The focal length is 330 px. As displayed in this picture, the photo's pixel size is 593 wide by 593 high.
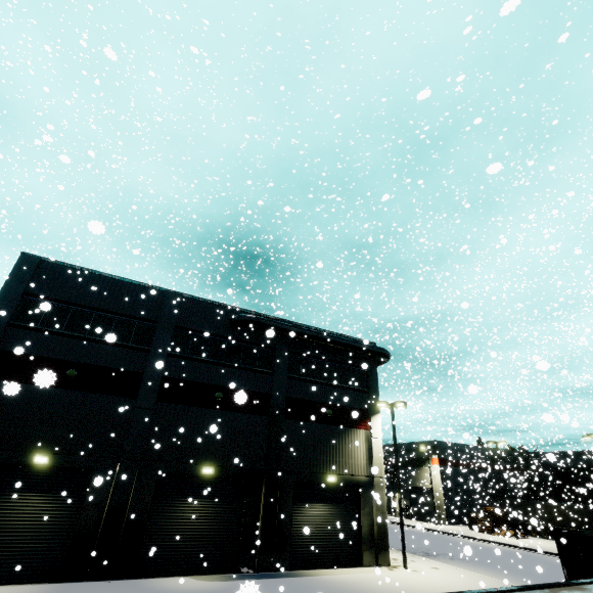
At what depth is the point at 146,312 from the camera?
67.1 ft

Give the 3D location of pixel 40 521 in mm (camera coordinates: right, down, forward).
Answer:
(-11687, 10338, 14729)

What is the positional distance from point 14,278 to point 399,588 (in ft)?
84.6

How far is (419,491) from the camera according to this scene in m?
50.9

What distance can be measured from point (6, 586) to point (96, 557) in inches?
123

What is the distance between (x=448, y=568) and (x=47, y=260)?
31123mm

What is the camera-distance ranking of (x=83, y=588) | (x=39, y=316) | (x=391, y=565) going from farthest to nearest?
(x=391, y=565) > (x=39, y=316) > (x=83, y=588)

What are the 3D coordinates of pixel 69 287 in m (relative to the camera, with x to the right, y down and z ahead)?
(-13.31, -0.43, 19.08)

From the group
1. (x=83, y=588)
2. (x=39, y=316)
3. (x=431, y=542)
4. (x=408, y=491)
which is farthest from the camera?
(x=408, y=491)

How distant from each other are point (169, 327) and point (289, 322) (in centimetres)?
857

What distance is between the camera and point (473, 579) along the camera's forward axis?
1863 cm

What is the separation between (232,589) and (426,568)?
43.0ft

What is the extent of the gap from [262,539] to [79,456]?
10.6 m

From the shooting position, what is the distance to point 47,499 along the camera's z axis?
15146 millimetres

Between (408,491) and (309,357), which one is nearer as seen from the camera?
(309,357)

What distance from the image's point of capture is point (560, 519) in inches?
1549

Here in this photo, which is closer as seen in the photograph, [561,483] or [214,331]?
[214,331]

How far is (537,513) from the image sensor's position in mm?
41653

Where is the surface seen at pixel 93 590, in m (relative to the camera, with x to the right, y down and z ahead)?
(-8.35, 12.13, 13.25)

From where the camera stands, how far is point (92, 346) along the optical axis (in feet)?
60.2

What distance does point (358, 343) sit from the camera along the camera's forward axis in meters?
25.4

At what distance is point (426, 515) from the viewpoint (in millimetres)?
48572

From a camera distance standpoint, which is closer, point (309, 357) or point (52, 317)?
point (52, 317)
